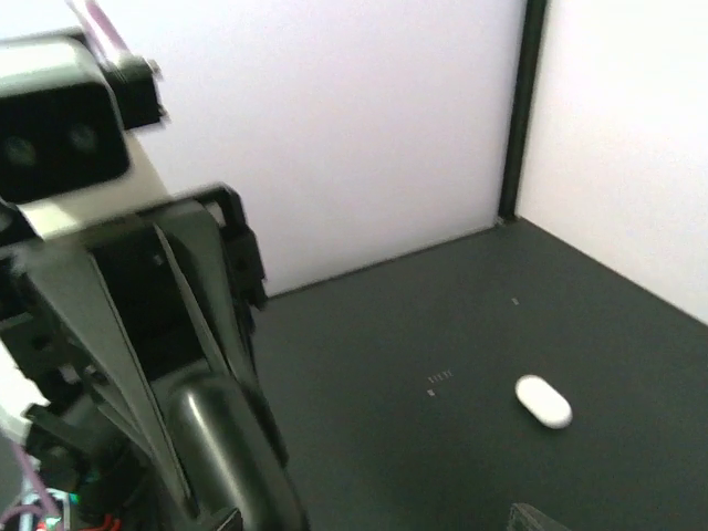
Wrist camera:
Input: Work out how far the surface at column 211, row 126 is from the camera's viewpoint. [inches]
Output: 25.7 in
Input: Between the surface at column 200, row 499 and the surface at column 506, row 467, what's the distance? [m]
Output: 0.427 m
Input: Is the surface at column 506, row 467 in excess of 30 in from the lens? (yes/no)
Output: no
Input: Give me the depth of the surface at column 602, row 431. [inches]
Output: 20.3 in
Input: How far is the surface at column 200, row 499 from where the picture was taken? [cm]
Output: 13.9 cm
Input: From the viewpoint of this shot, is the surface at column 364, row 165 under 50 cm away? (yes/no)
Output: no
